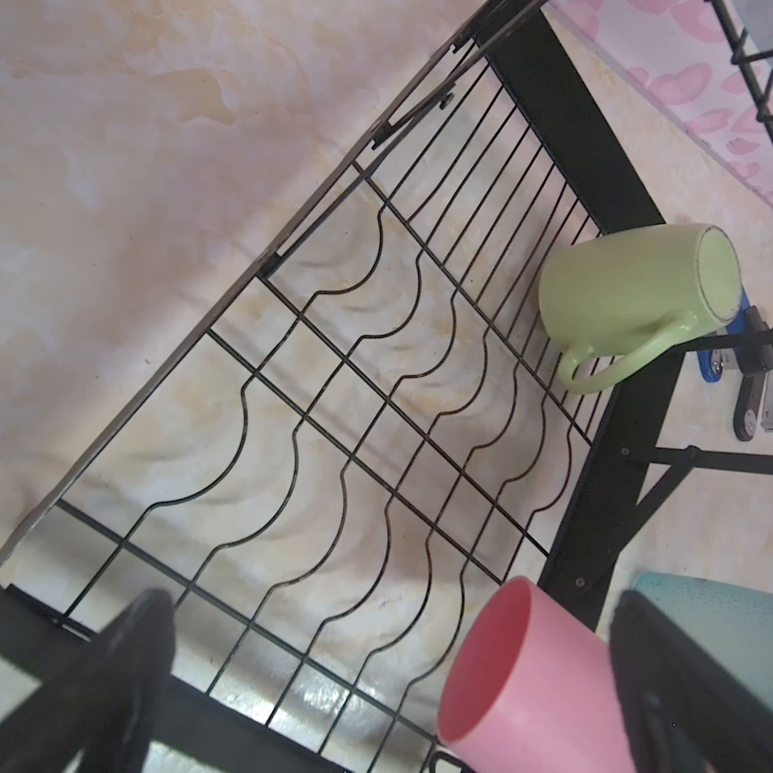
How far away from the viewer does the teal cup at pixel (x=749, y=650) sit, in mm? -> 336
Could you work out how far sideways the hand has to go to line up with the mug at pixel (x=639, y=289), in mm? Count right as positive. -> 163
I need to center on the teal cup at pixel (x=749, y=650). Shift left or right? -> right
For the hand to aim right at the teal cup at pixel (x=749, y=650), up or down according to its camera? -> down
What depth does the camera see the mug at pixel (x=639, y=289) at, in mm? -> 301
